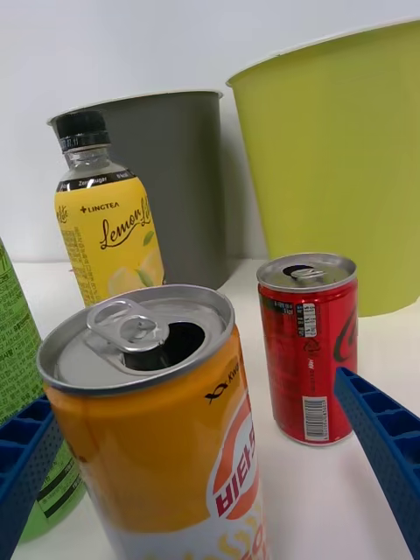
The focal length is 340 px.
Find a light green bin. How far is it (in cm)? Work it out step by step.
Location: (341, 166)
Edge pixels: (321, 42), (377, 314)
Apparent size = √((377 - 321)² + (314 - 42)²) = 278 px
Real size ≈ 23.3 cm
Depth = focal length × real size / apparent size = 340 × 23.3 / 278 = 28.5 cm
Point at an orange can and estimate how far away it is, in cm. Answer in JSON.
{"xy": [158, 419], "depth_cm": 7.3}
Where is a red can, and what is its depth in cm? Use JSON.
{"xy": [308, 346], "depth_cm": 17.5}
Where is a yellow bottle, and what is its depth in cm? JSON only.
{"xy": [108, 231], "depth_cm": 21.8}
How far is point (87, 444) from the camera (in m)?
0.078
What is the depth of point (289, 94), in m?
0.261
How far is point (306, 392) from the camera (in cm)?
18.6
